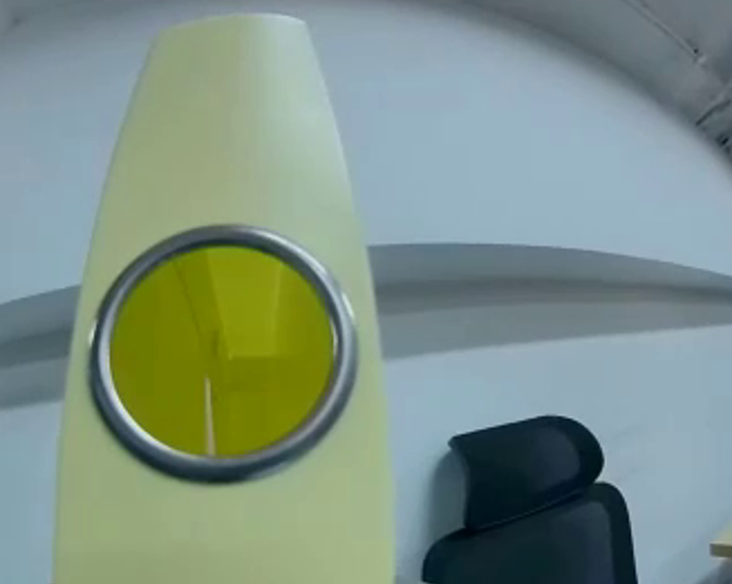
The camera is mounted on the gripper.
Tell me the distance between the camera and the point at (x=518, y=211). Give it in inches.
31.0

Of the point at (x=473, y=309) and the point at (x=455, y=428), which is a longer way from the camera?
point at (x=473, y=309)

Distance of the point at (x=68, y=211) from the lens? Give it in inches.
18.7

